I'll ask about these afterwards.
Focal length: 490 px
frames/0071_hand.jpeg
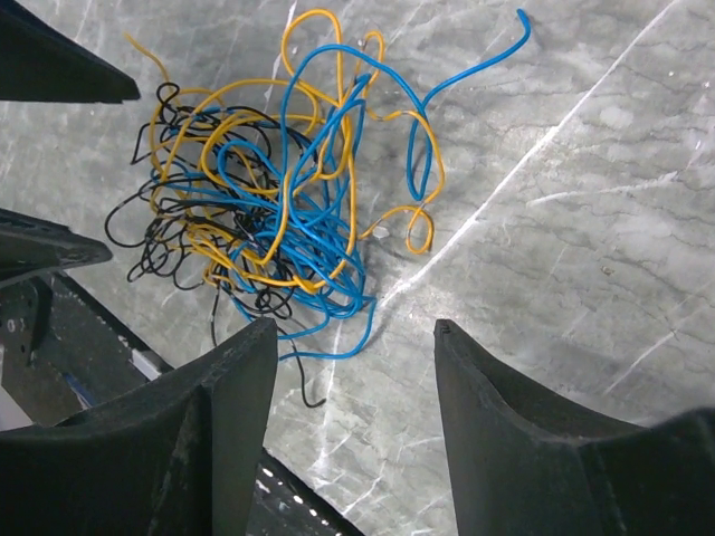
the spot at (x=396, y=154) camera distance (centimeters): 20.3
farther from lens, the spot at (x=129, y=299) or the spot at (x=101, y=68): spot at (x=129, y=299)
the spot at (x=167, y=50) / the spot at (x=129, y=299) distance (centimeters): 15.5
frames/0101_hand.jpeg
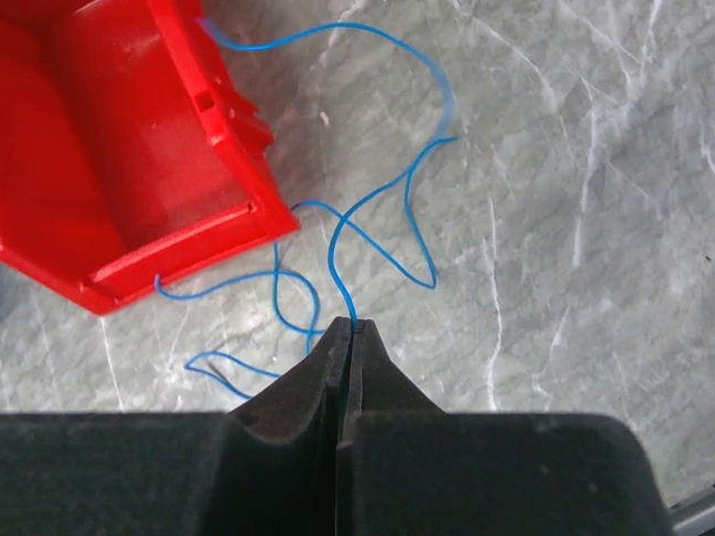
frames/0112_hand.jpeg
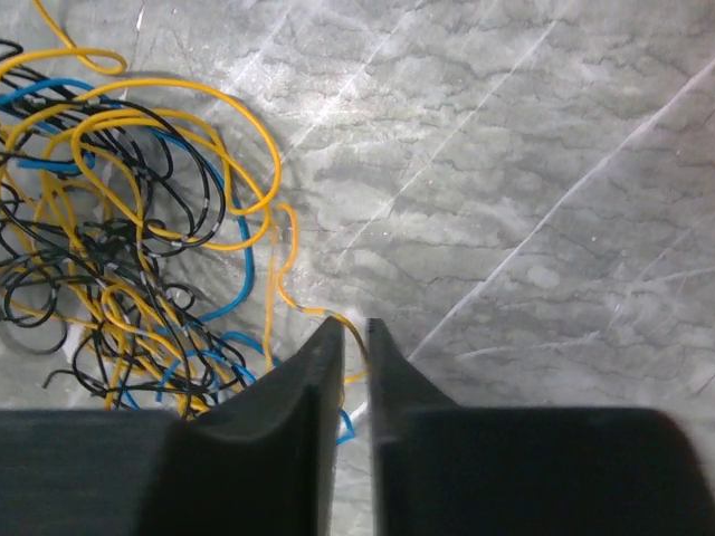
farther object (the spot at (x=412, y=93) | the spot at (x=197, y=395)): spot at (x=197, y=395)
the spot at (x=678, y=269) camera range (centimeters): 14.7
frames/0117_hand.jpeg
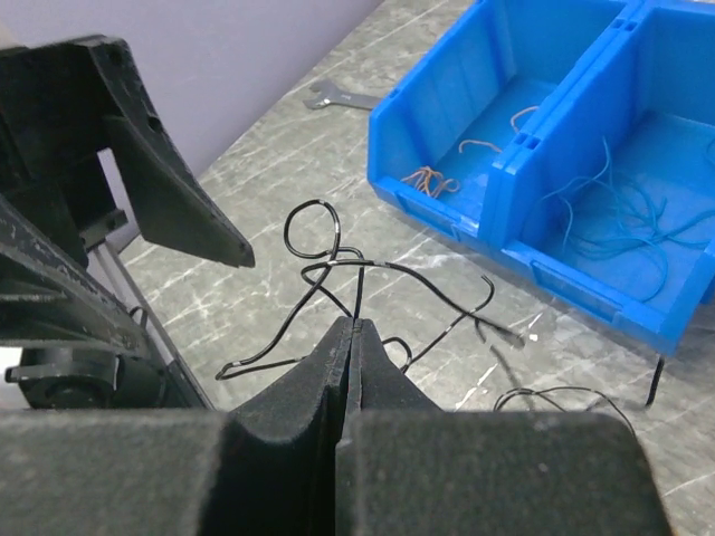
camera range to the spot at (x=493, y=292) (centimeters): 43.7
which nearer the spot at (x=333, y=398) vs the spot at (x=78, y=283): spot at (x=333, y=398)
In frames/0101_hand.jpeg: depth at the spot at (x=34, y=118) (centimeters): 25.7
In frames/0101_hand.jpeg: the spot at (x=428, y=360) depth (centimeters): 26.8
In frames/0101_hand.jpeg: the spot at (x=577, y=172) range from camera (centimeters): 25.0
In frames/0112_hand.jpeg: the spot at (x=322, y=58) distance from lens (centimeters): 15.2
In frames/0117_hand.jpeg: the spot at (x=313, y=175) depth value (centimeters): 61.0
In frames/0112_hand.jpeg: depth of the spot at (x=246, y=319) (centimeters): 17.7
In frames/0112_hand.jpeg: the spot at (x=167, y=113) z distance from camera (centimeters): 16.2
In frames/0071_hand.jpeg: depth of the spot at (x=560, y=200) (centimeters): 16.9
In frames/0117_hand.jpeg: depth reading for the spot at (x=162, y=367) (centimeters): 53.9
